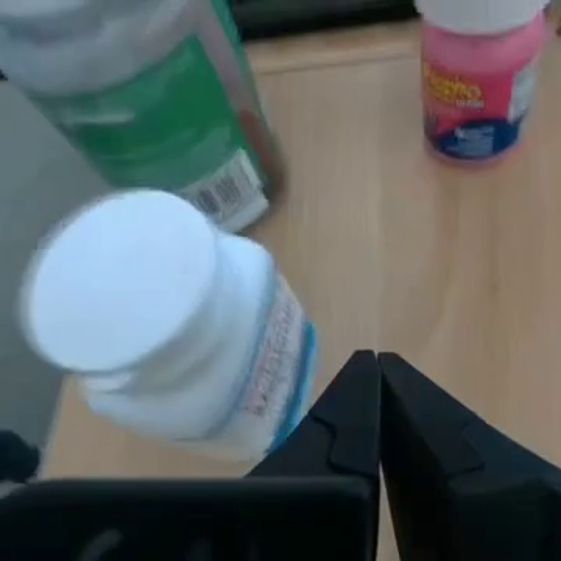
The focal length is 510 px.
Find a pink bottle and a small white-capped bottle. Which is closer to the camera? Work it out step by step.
Pink bottle: at (483, 33), depth: about 14.3 cm
Small white-capped bottle: at (161, 309), depth: about 9.2 cm
Compare the depths: 9.2 < 14.3
Answer: small white-capped bottle
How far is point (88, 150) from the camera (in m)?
0.14
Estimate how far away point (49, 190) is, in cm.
149.3
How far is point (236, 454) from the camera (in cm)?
13.2
